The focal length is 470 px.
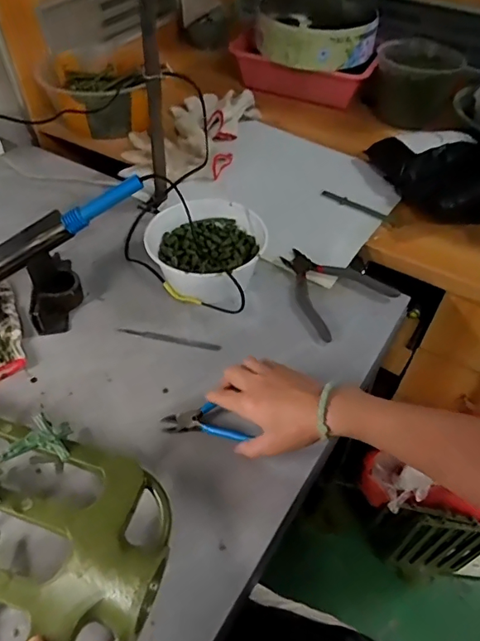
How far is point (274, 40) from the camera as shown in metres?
1.02

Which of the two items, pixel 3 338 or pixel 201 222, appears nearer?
pixel 3 338

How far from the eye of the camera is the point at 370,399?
433 millimetres

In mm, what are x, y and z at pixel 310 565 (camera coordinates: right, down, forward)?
(174, 603, 1111)

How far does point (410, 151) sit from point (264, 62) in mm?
423

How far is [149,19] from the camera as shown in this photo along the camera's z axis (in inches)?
25.75

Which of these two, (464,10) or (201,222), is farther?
(464,10)

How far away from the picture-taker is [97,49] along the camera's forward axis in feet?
3.46

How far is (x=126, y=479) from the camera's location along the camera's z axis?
1.448 feet

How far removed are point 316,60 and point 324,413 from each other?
85.5 cm

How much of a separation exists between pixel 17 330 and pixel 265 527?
0.41m

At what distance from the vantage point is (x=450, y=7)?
3.747ft

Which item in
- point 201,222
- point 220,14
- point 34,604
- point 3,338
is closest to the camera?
point 34,604

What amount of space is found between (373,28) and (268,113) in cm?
27.5

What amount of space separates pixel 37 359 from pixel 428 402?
28.31 inches

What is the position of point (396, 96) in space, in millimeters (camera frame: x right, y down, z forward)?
(329, -466, 1028)

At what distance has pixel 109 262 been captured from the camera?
2.437ft

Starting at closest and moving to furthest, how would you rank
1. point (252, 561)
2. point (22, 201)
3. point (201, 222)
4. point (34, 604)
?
1. point (34, 604)
2. point (252, 561)
3. point (201, 222)
4. point (22, 201)

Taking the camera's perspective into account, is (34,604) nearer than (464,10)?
Yes

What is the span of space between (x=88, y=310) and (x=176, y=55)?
0.89 m

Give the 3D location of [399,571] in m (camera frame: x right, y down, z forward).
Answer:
(0.383, 0.602, 1.078)

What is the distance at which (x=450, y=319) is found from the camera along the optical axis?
779mm

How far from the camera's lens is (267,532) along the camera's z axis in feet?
1.50
